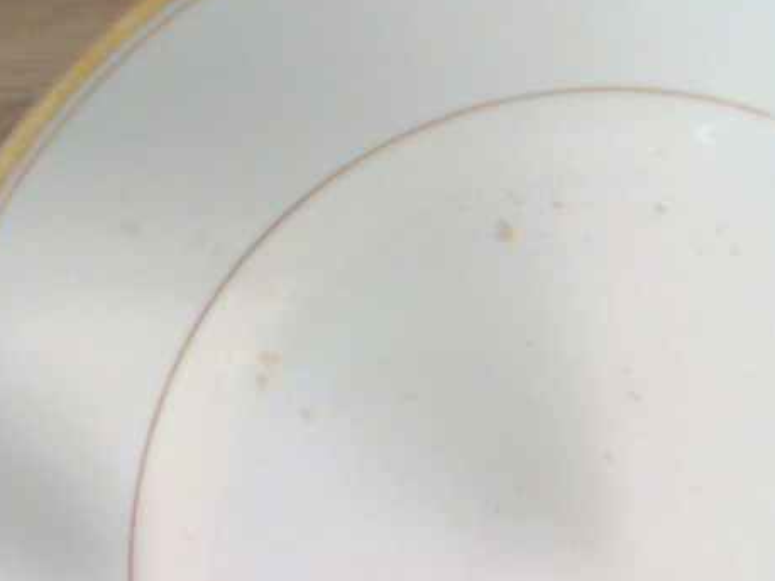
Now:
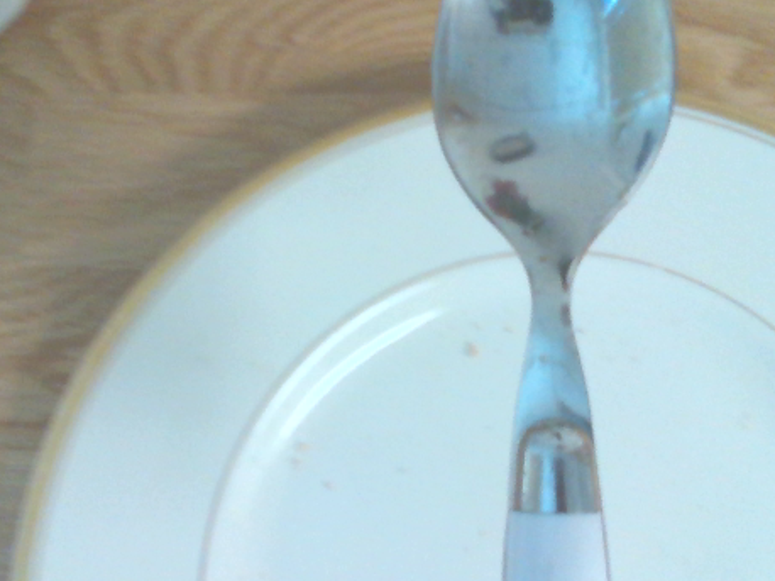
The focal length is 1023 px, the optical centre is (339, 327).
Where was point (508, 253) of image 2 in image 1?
[559, 90]
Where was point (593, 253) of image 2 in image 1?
[683, 94]
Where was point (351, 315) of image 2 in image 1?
[340, 176]
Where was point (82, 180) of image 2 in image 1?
out of view
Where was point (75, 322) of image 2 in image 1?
out of view
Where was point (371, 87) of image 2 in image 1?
out of view
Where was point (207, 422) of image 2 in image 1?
[134, 320]
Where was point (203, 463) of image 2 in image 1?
[129, 376]
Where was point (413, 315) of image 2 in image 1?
[428, 179]
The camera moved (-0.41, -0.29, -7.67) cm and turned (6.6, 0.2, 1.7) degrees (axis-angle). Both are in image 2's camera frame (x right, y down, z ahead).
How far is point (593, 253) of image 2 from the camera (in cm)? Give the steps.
Same point in image 1: (683, 94)
Lens distortion: small
Without the rotation = (683, 94) rotated by (-6.6, -0.2, -1.7) degrees = (667, 206)
Shift in x = 667 - 593 = 74 px
Pixels from centre = 667 - 339 = 328 px
Depth = (focal length × move right - pixels from centre × move ahead) / shift = (1023 × (-0.41) - 328 × (-7.67)) / 74 = (-419.43 - (-2515.76)) / 74 = 2096.33 / 74 = 28.3 cm
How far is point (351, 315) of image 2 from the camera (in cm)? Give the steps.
Same point in image 1: (340, 176)
Lens distortion: small
Without the rotation = (340, 176) rotated by (-6.6, -0.2, -1.7) degrees = (334, 295)
Shift in y = 295 - 315 = -20 px
Pixels from centre = 295 - 327 = -32 px
Depth = (focal length × move down - pixels from centre × move ahead) / shift = (1023 × (-0.29) - (-32) × (-7.67)) / (-20) = (-296.67 - 245.44) / (-20) = -542.11 / (-20) = 27.1 cm
